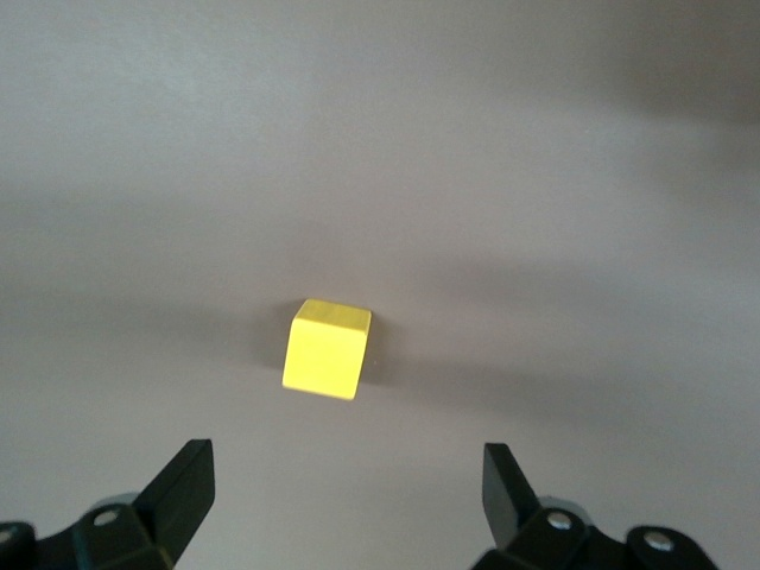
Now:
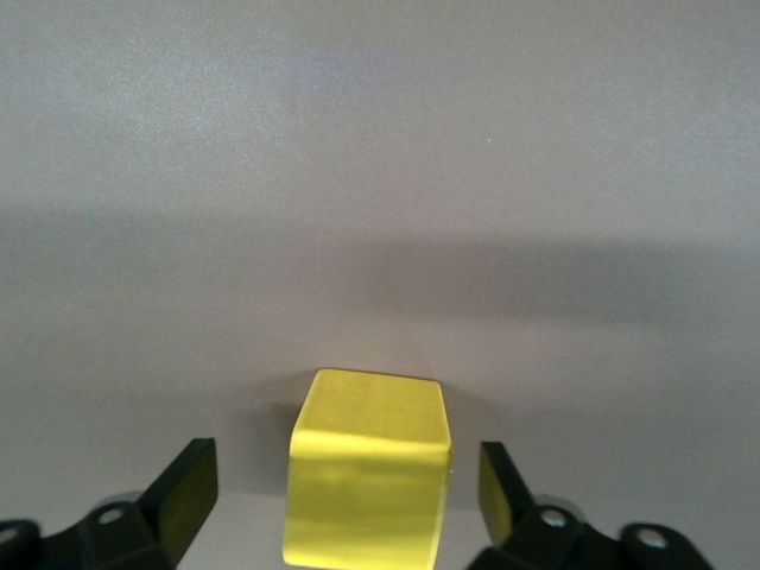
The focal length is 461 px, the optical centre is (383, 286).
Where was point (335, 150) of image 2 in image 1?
[325, 183]
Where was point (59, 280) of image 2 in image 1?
[169, 238]
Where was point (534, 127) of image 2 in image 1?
[429, 181]
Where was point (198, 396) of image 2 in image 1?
[239, 309]
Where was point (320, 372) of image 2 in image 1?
[306, 300]
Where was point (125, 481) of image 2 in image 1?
[191, 355]
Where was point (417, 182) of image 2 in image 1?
[366, 204]
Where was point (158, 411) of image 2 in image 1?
[215, 316]
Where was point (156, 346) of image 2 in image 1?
[218, 279]
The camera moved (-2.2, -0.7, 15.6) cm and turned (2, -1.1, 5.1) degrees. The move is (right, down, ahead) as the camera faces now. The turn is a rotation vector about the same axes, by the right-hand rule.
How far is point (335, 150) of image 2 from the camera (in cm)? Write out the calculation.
In image 1: (325, 183)
Lens distortion: small
Without the rotation = (325, 183) rotated by (-2, 1.1, -5.1) degrees = (326, 205)
Disparity in y = 205 - 150 = 55 px
Pixels from centre = 205 - 286 = -81 px
Depth = (focal length * move down - pixels from centre * move ahead) / disparity = (461 * (-0.7) - (-81) * 15.6) / 55 = (-322.7 - (-1263.6)) / 55 = 940.9 / 55 = 17.1 cm
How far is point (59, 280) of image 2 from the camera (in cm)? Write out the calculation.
In image 1: (169, 238)
Lens distortion: small
Without the rotation = (169, 238) rotated by (-2, 1.1, -5.1) degrees = (177, 273)
Disparity in x = 177 - 59 = 118 px
Pixels from centre = 177 - 383 = -206 px
Depth = (focal length * move right - pixels from centre * move ahead) / disparity = (461 * (-2.2) - (-206) * 15.6) / 118 = (-1014.2 - (-3213.6)) / 118 = 2199.4 / 118 = 18.6 cm
